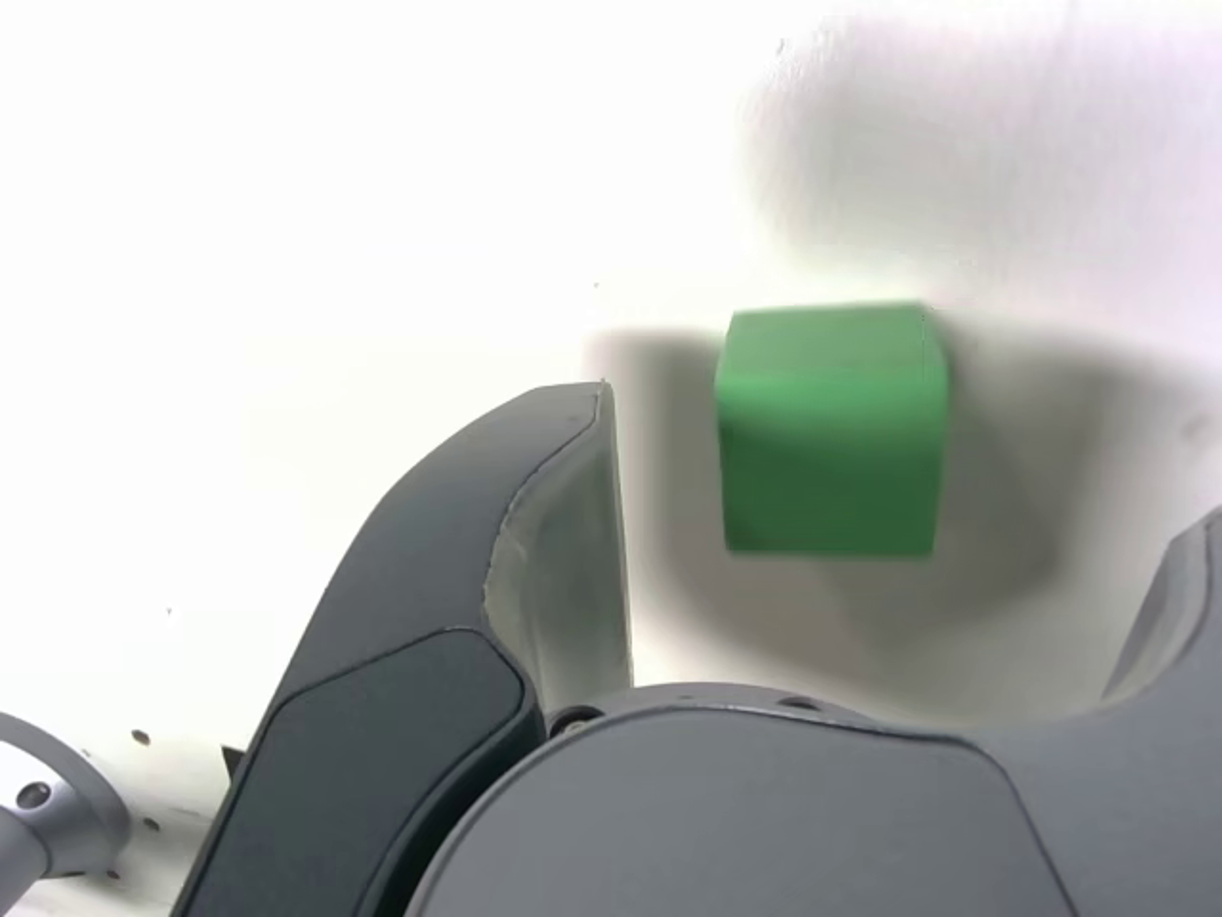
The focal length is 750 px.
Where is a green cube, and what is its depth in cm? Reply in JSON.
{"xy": [833, 400], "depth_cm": 13.1}
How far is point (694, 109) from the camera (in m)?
0.15
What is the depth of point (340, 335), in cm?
19.6
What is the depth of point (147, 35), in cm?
16.9
